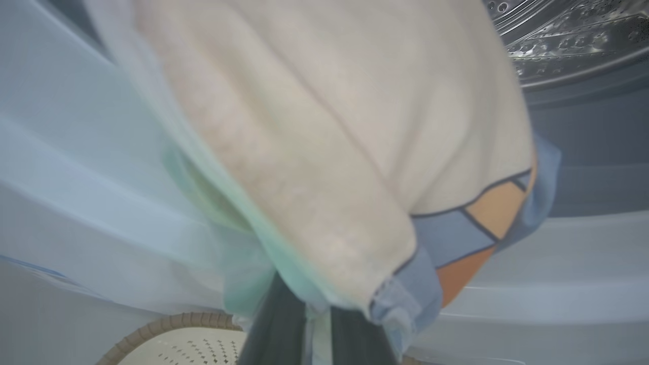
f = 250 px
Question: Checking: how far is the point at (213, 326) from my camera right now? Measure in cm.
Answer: Around 21 cm.

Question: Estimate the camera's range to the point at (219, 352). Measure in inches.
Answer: Around 9 in.

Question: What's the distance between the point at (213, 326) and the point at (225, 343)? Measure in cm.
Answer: Around 3 cm.

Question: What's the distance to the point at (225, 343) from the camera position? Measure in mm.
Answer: Around 225 mm.

